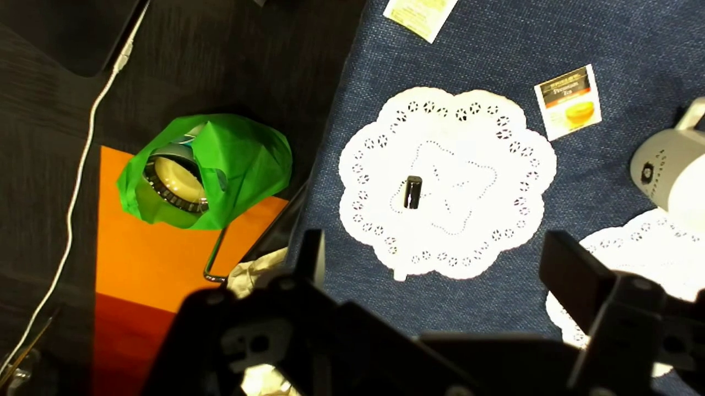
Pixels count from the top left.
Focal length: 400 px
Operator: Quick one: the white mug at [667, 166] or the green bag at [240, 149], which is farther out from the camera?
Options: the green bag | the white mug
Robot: the green bag
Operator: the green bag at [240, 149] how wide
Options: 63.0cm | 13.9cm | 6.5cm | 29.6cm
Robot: 29.6cm
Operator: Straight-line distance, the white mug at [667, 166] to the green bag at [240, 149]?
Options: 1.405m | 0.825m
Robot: 0.825m
